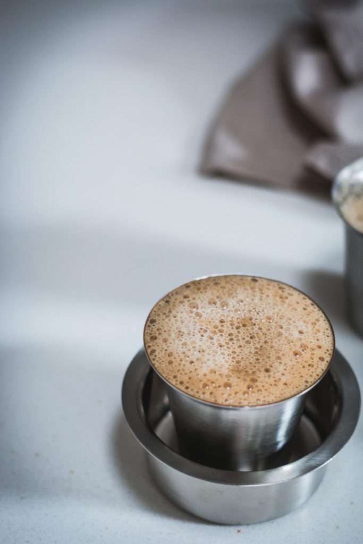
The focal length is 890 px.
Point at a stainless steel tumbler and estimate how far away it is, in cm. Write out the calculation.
Pixel: (233, 428)
Edge pixels: (176, 427), (293, 432)
Size in pixels = sqrt((293 - 176)^2 + (432 - 427)^2) = 117 px
Physical size: about 4.7 cm
Depth = focal length * physical size / size in pixels = 890 * 4.7 / 117 = 35.8 cm
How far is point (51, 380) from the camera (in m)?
0.449
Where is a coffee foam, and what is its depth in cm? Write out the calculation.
Pixel: (238, 340)
Edge pixels: (143, 334), (333, 345)
Size in pixels = sqrt((333 - 143)^2 + (345 - 334)^2) = 190 px
Physical size: about 7.7 cm
Depth = focal length * physical size / size in pixels = 890 * 7.7 / 190 = 36.1 cm
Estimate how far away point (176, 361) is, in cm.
35.1
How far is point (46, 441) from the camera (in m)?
0.415
